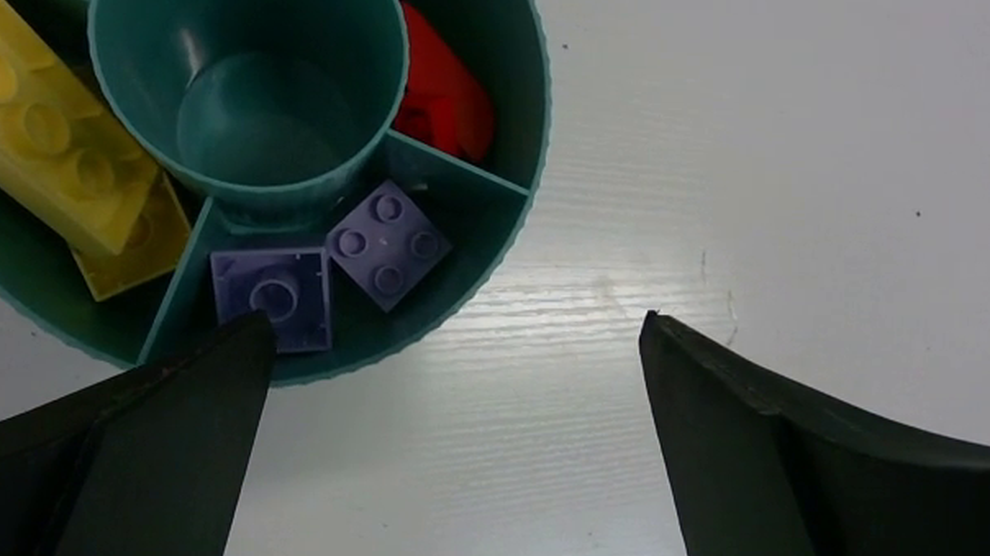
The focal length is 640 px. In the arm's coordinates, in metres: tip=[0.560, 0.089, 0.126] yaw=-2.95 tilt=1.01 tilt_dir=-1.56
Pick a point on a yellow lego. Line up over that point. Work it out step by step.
Yellow lego: pixel (30, 127)
Spot straight below the gripper: (440, 329)
Gap right in the picture ≈ -0.097 m
Gap up in the picture ≈ 0.047 m
Picture right, in the arm's axes = (cos(yaw), sin(yaw)) = (cos(-2.95), sin(-2.95)) = (-0.982, -0.190)
Picture up, in the arm's axes = (-sin(yaw), cos(yaw)) = (0.190, -0.982)
Move = gap right × picture right + gap up × picture up = -0.097 × (-0.982, -0.190) + 0.047 × (0.190, -0.982) = (0.104, -0.028) m
Goal = tip + move = (0.560, 0.089) + (0.104, -0.028) = (0.664, 0.061) m
Length of the move = √(0.104² + (-0.028)²) = 0.108 m
Lined up before moving (within 0.02 m)? 0.108 ≥ 0.02, so no
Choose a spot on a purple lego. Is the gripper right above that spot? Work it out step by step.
Purple lego: pixel (384, 245)
Spot straight below the gripper: (440, 329)
Gap right in the picture ≈ -0.009 m
Gap up in the picture ≈ 0.027 m
Picture right, in the arm's axes = (cos(yaw), sin(yaw)) = (cos(-2.95), sin(-2.95)) = (-0.982, -0.190)
Picture up, in the arm's axes = (-sin(yaw), cos(yaw)) = (0.190, -0.982)
Move = gap right × picture right + gap up × picture up = -0.009 × (-0.982, -0.190) + 0.027 × (0.190, -0.982) = (0.014, -0.025) m
Goal = tip + move = (0.560, 0.089) + (0.014, -0.025) = (0.574, 0.064) m
Length of the move = √(0.014² + (-0.025)²) = 0.029 m
Lined up (within 0.02 m)? 0.029 ≥ 0.02, so no
